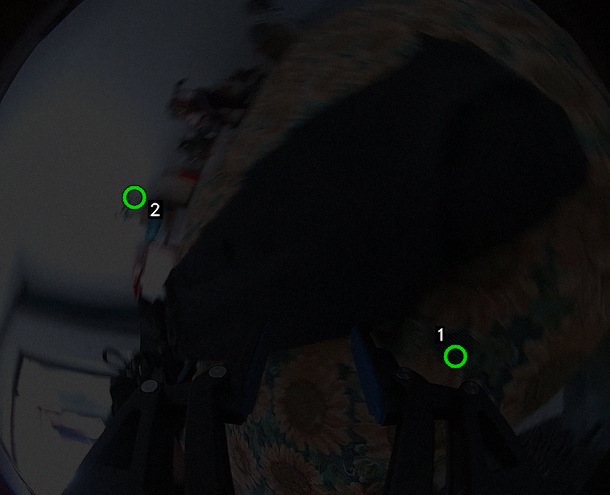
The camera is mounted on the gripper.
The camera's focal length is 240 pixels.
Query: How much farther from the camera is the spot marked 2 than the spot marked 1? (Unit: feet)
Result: I'd say 6.1 ft.
